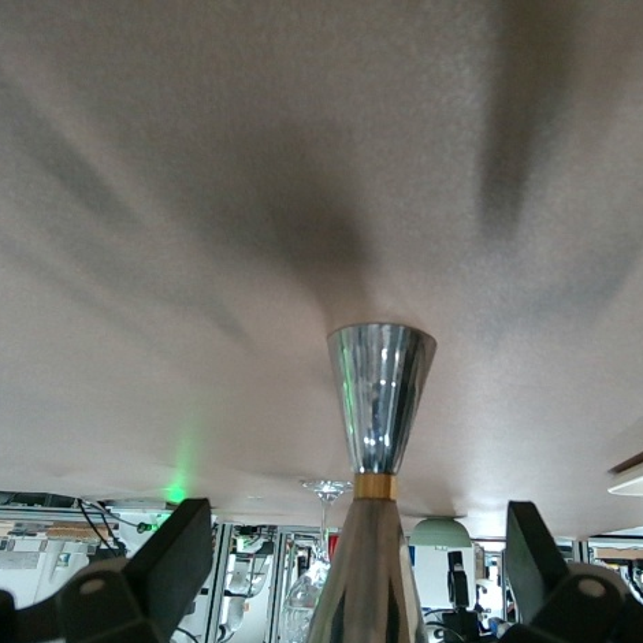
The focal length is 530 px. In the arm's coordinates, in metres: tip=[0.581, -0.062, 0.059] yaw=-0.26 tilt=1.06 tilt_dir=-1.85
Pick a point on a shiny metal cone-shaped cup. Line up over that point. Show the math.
Shiny metal cone-shaped cup: pixel (367, 614)
Going straight down, the gripper lands at: (358, 534)
Offset right in the picture ≈ 0.005 m
Offset up in the picture ≈ 0.005 m (measured in the arm's xy plane; from this camera angle, the point appears below the landing spot)
Picture right, in the arm's axes = (cos(yaw), sin(yaw)) = (cos(-0.26), sin(-0.26)) = (0.966, -0.257)
Picture up, in the arm's axes = (-sin(yaw), cos(yaw)) = (0.257, 0.966)
Move = offset right × picture right + offset up × picture up = 0.005 × (0.966, -0.257) + 0.005 × (0.257, 0.966) = (0.006, 0.004) m
New position = tip + move = (0.581, -0.062) + (0.006, 0.004) = (0.587, -0.058) m
Length of the move = √(0.006² + 0.004²) = 0.007 m
Lined up already (within 0.02 m)? 0.007 < 0.02, so yes
